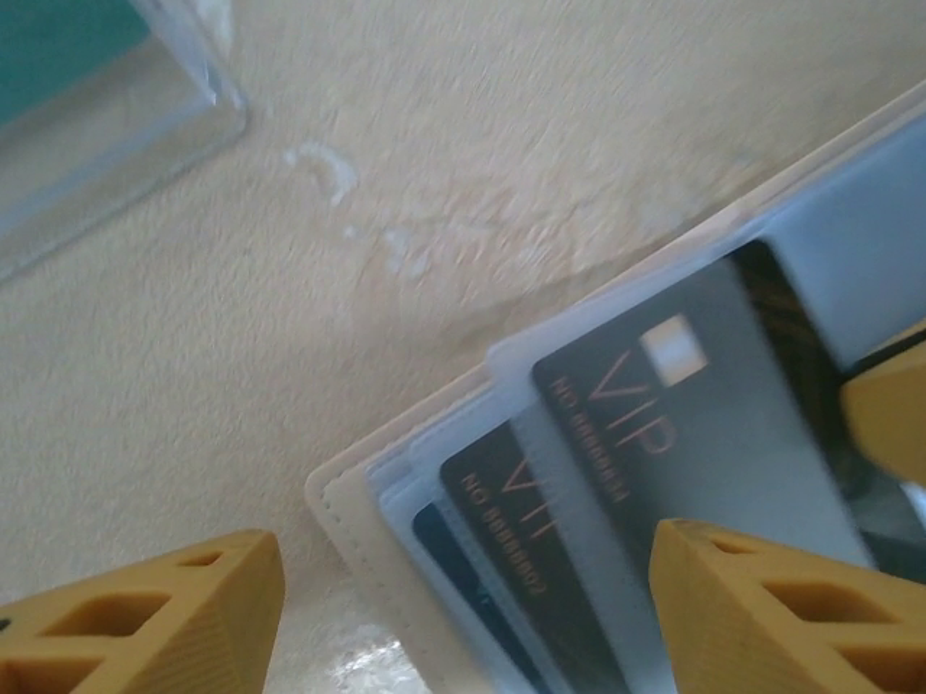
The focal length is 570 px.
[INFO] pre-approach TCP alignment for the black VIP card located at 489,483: Right 0.2 inches, then up 0.0 inches.
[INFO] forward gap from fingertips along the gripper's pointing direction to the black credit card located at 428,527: 0.5 inches.
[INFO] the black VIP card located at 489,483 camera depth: 4.3 inches.
